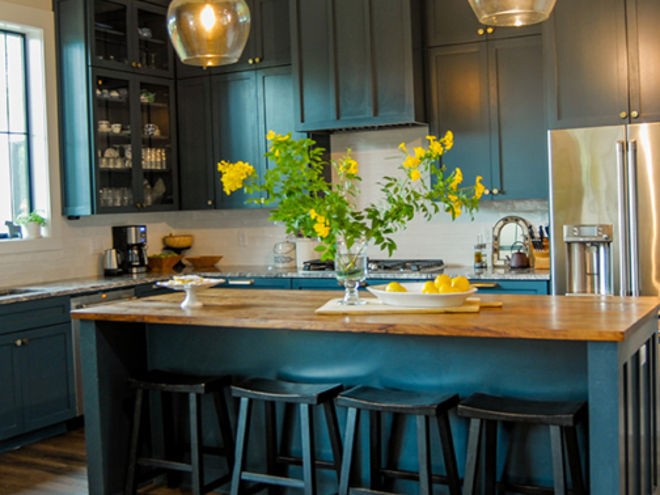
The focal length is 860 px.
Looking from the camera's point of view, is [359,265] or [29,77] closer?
[359,265]

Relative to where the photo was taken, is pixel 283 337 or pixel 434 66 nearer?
pixel 283 337

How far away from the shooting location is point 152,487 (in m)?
4.08

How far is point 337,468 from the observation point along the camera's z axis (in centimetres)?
358

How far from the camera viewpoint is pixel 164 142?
632 cm

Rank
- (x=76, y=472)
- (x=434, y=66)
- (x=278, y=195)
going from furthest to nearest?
(x=434, y=66)
(x=76, y=472)
(x=278, y=195)

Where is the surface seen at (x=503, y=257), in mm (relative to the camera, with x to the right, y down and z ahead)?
(1143, 63, 5689)

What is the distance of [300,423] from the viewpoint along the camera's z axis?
11.8 ft

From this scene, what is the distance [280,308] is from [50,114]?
2.80m

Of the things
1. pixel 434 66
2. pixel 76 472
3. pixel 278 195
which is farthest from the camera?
pixel 434 66

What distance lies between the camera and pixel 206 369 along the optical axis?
4016 mm

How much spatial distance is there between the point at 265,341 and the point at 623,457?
159 centimetres

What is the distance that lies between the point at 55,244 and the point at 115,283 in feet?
1.91

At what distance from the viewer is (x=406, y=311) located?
3.37 m

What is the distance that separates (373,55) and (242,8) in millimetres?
2234

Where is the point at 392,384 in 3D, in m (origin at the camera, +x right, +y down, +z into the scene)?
(0.25, 0.56, 3.53)

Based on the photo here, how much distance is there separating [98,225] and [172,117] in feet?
3.26

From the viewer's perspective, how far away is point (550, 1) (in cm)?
283

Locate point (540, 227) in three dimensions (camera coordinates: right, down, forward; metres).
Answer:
(1.36, -0.13, 5.59)

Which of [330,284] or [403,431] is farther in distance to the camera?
[330,284]

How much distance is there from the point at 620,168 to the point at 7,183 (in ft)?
12.4

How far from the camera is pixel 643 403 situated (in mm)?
3358

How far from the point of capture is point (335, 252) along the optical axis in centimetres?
350
